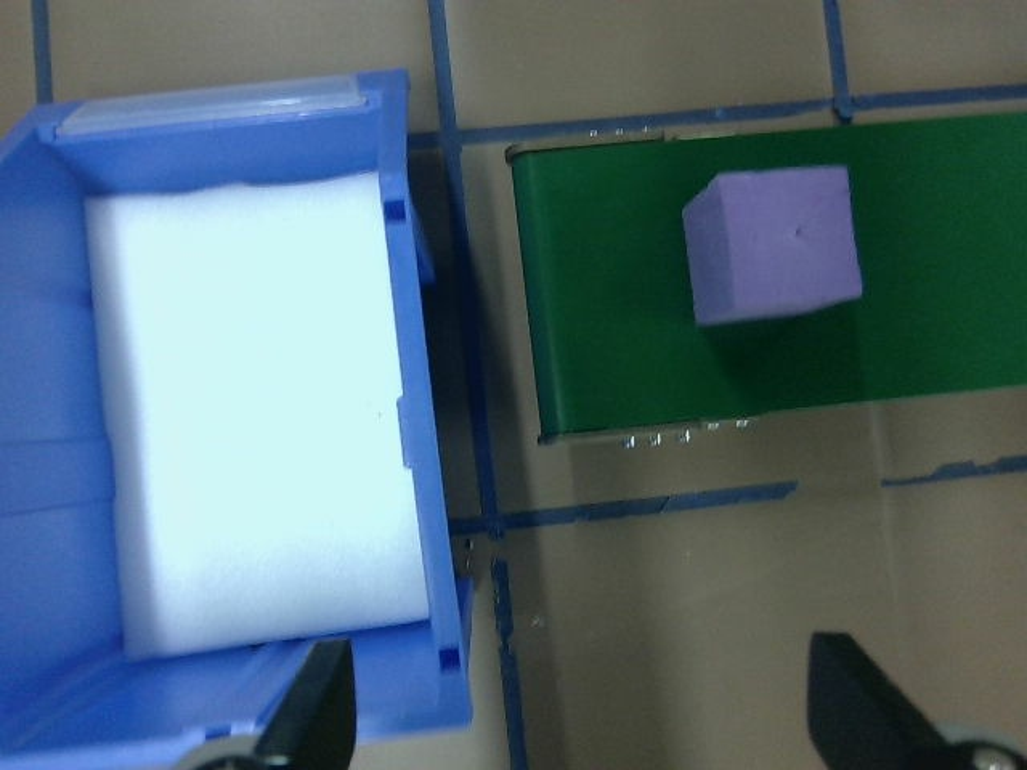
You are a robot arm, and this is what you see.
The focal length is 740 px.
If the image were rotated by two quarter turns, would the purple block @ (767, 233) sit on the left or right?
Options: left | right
left

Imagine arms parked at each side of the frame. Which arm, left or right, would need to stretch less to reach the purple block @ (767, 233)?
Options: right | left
right

